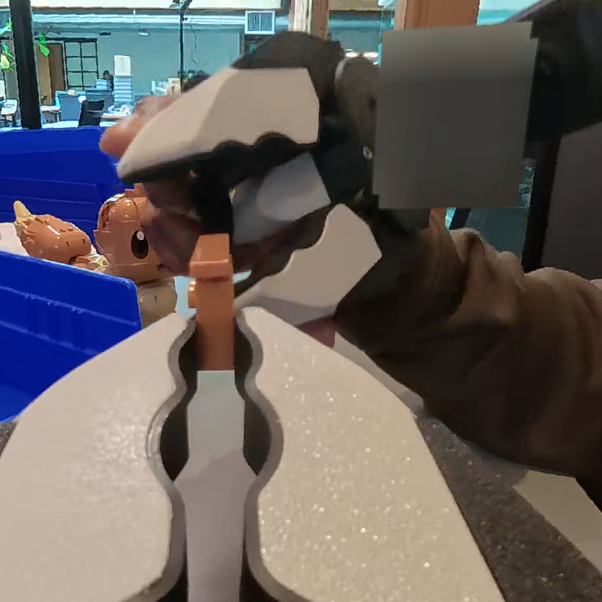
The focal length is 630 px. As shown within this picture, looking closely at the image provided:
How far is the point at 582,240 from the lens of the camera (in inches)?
37.02

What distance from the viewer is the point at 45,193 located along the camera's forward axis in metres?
0.93

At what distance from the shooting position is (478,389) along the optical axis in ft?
1.18

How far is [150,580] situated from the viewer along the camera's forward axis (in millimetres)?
67

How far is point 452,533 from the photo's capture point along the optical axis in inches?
3.04

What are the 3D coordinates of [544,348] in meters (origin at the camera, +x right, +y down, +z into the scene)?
(0.127, 0.028, 0.354)

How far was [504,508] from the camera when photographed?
0.270 ft

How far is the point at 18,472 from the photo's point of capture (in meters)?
0.08

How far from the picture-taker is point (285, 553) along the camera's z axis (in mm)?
72

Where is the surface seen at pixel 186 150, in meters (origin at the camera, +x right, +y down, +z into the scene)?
(-0.033, -0.040, 0.175)

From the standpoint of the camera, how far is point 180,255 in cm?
27.4
